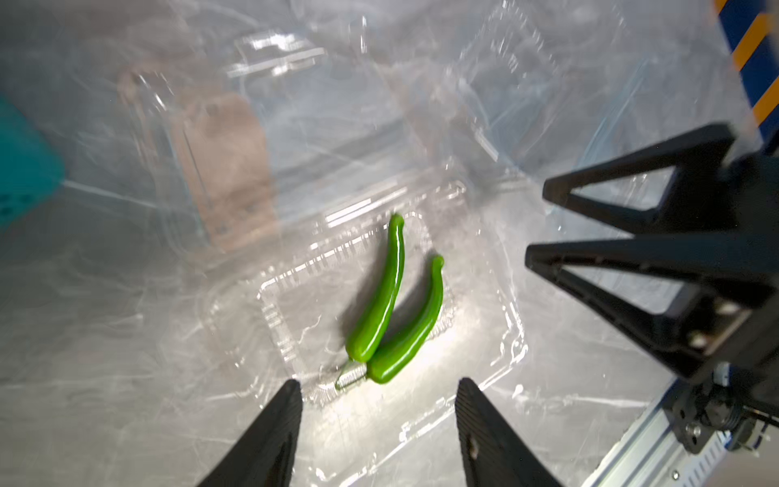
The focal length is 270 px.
Is the curved pepper near column 363, row 340 found on the right side of the jaws from the camera's view?

No

Still short of the curved pepper near column 363, row 340 after the jaws advance 11 cm straight ahead?

No

